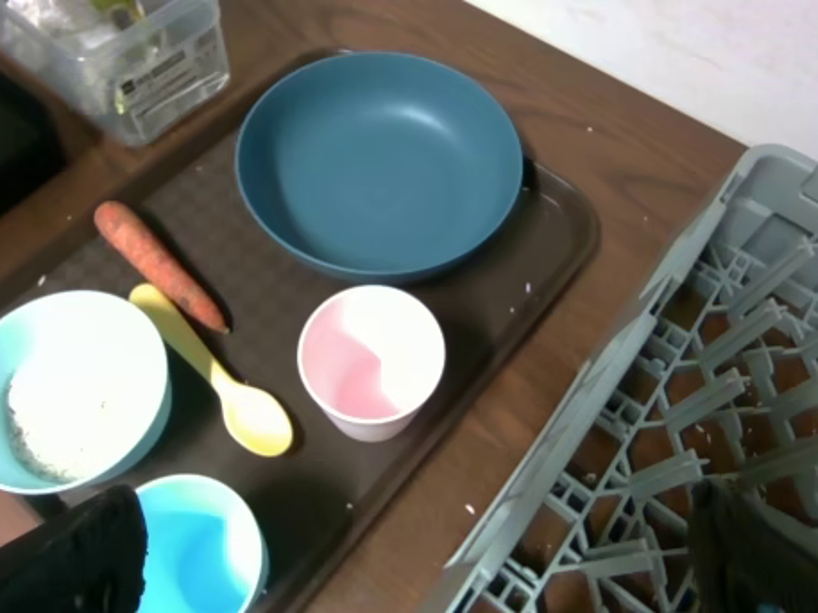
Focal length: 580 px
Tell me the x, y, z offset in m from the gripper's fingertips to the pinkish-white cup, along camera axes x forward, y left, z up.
(0.255, 0.019, 0.021)

